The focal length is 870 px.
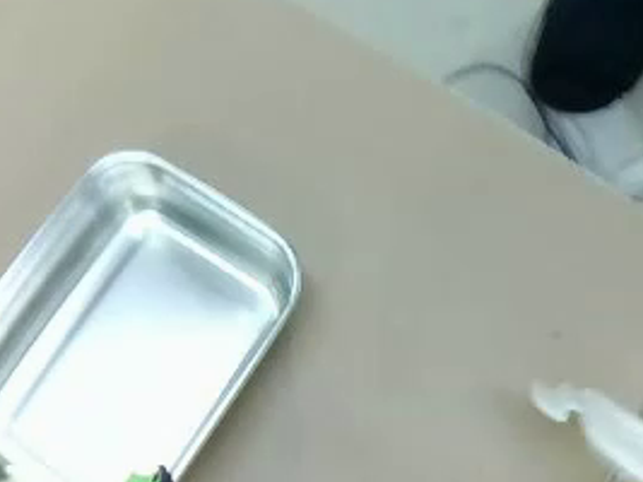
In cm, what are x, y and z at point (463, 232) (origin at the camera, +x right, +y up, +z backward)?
(7.9, 0.5, -48.2)

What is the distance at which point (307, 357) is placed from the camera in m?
0.457

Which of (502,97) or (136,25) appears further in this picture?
(502,97)

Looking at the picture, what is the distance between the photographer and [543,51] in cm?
138.3

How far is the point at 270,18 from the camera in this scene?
523mm

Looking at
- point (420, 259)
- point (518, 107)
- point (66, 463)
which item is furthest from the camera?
point (518, 107)

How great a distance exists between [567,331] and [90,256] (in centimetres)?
26.3

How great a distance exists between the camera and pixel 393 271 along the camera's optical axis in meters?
0.473

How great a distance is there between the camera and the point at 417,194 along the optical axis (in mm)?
488

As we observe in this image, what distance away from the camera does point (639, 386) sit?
0.454 metres

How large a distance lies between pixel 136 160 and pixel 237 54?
12.1cm

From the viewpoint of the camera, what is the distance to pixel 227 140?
1.628 ft

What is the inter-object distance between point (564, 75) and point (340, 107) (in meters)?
0.967

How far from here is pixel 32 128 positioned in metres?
0.495

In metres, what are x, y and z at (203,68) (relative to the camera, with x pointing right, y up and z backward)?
(-0.071, 0.103, -0.511)

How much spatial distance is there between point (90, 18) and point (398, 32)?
1.102 meters

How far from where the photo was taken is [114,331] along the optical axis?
456 millimetres

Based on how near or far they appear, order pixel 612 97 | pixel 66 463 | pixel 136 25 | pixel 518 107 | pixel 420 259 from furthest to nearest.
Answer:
pixel 518 107 > pixel 612 97 > pixel 136 25 > pixel 420 259 > pixel 66 463

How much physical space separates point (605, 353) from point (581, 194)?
0.095 m

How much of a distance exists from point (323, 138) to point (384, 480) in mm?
195

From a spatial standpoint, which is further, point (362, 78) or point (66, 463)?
point (362, 78)

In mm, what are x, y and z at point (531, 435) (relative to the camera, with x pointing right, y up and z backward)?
(110, -103, -445)

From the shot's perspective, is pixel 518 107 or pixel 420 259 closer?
pixel 420 259
